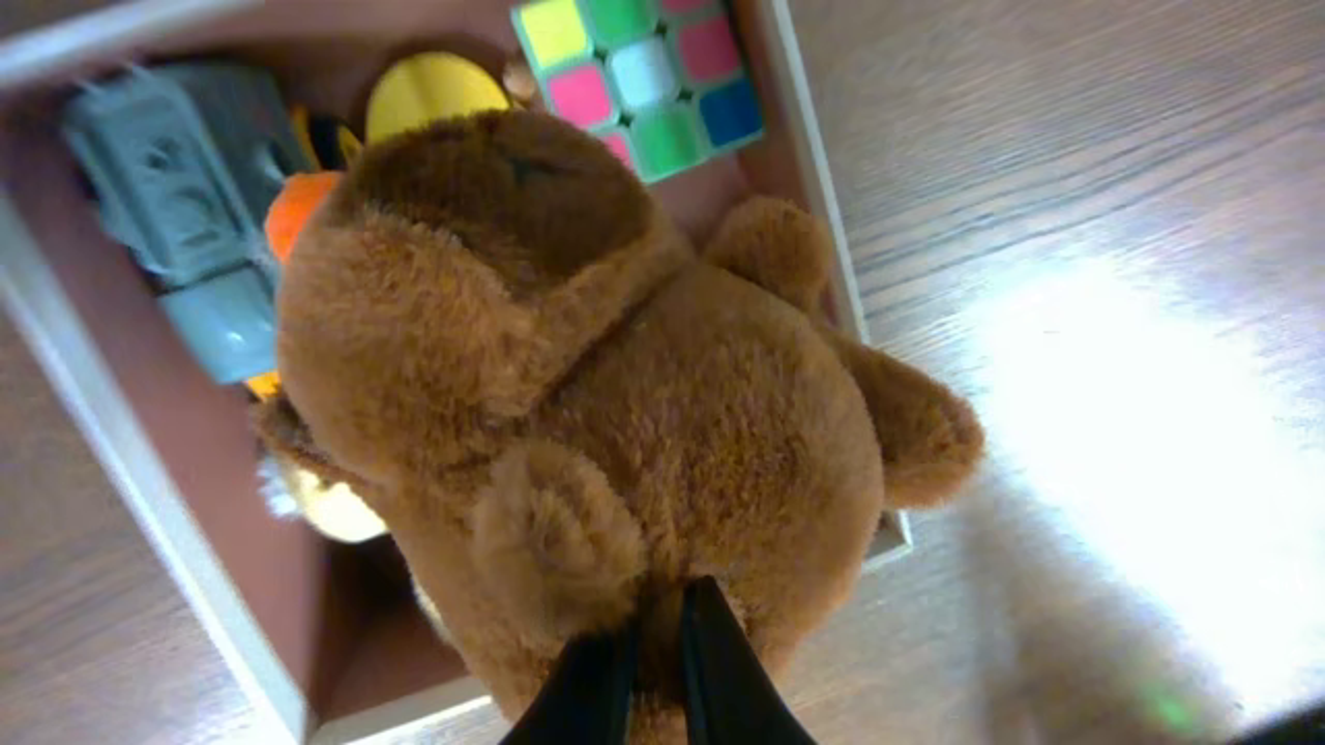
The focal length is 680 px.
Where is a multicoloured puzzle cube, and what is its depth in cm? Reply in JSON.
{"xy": [636, 65], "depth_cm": 18.7}
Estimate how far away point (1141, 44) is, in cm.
25.7
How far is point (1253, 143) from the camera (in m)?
0.273
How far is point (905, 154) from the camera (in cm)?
25.8
